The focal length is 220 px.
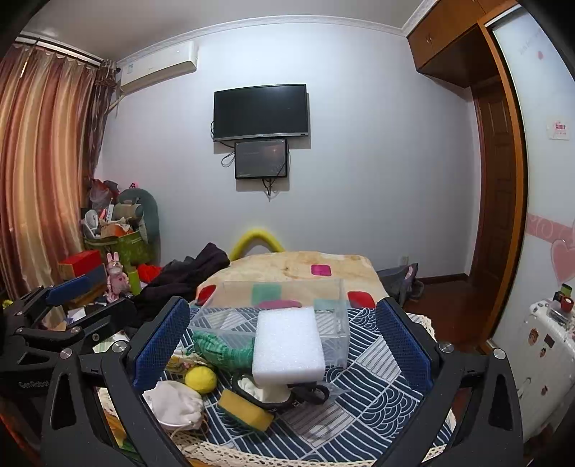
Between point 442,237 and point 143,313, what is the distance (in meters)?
2.29

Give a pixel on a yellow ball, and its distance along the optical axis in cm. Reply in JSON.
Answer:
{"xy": [200, 379], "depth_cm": 25.9}

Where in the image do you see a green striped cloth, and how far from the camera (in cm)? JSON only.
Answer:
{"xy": [223, 350], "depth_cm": 27.9}

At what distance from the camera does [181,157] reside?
1640mm

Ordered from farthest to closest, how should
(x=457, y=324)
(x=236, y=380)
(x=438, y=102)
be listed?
(x=438, y=102) > (x=457, y=324) > (x=236, y=380)

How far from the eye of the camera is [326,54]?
4.445 ft

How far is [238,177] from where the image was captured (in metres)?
1.60

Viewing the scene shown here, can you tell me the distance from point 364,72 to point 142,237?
2319 mm

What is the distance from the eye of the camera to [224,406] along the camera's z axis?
216 mm

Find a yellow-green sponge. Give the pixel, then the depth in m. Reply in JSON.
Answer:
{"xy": [244, 410], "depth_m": 0.202}

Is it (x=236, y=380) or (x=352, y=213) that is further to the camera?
(x=352, y=213)

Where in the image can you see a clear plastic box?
(239, 322)

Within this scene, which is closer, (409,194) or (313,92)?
(313,92)

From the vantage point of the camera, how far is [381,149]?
1539mm

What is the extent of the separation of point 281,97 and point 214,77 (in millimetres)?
649

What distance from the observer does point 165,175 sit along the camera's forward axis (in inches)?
66.17

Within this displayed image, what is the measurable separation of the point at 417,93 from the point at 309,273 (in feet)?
6.07

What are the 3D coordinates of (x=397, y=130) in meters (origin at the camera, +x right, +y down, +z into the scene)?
(0.952, -0.888, 1.486)

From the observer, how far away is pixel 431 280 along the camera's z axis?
1.78 metres

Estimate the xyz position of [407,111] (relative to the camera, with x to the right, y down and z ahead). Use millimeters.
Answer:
(1069, -1078, 1431)

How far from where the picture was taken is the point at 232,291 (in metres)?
0.47

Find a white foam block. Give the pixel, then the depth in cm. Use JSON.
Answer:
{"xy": [289, 347], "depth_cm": 23.1}

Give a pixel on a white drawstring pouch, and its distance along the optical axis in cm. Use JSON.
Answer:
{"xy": [176, 402], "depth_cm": 19.3}
